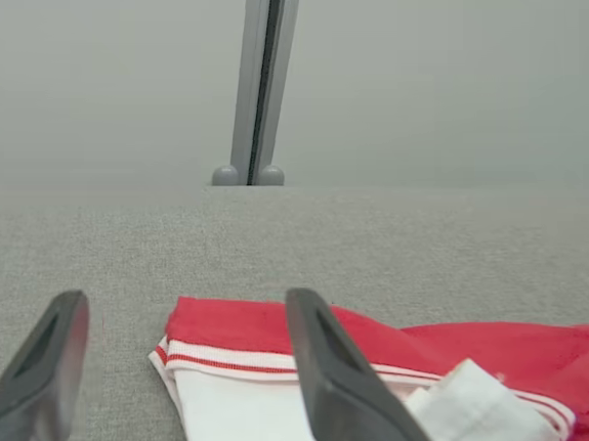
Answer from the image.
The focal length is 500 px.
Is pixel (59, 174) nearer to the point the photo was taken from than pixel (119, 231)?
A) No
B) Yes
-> A
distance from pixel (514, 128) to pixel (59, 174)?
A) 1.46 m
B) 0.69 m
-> B
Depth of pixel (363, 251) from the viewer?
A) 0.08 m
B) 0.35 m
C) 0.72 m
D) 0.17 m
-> B
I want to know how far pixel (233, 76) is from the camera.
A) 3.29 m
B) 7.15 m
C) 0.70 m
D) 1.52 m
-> C
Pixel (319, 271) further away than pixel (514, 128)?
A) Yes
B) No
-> B
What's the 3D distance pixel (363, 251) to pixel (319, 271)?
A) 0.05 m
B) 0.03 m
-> A
